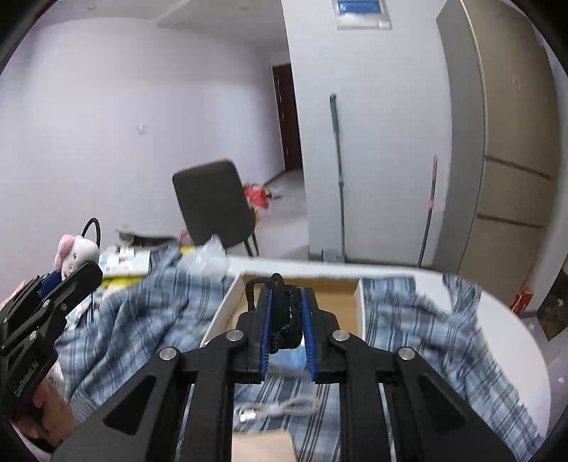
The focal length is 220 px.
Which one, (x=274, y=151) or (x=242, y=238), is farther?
(x=274, y=151)

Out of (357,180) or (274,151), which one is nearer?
(357,180)

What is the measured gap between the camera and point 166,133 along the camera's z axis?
5.431ft

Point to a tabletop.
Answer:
(497,320)

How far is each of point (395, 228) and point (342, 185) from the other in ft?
1.524

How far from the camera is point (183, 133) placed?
72.45 inches

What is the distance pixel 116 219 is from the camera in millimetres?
1332

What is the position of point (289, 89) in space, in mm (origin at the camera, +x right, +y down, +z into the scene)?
(124, -2704, 3330)

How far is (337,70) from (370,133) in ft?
1.411

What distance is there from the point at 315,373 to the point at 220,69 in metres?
3.095

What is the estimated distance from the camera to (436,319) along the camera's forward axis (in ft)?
0.899

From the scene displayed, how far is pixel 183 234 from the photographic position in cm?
204.5

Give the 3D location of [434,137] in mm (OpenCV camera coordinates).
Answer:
(877, -577, 940)

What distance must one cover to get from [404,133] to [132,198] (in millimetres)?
1997

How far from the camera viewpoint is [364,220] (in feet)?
4.540

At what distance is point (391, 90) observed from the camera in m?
0.910

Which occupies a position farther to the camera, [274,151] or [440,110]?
[274,151]

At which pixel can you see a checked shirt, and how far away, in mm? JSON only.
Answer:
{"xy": [148, 312], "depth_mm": 381}

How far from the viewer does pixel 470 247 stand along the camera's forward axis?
73.7 cm
